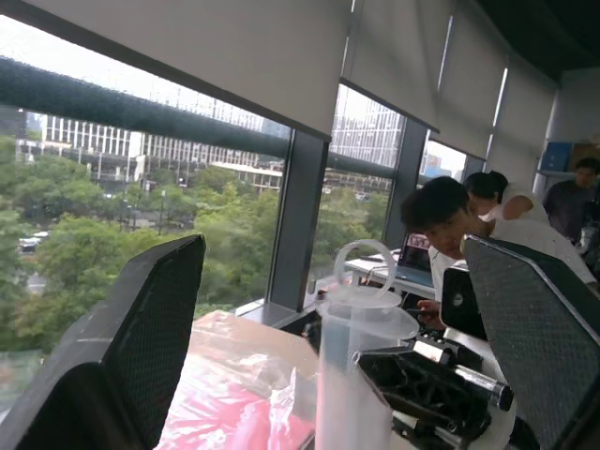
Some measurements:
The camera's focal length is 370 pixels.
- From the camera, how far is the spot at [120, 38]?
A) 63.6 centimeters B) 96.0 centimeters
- A) 63.6 centimeters
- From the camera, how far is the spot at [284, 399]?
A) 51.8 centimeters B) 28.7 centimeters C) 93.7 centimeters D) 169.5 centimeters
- A) 51.8 centimeters
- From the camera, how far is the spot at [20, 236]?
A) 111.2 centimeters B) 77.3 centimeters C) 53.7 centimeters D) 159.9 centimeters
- B) 77.3 centimeters
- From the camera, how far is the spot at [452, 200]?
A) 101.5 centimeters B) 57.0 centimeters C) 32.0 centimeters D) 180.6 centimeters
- A) 101.5 centimeters
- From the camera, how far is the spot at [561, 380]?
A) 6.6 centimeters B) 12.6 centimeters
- A) 6.6 centimeters
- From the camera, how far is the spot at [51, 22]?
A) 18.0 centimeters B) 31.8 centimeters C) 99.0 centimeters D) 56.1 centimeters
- D) 56.1 centimeters
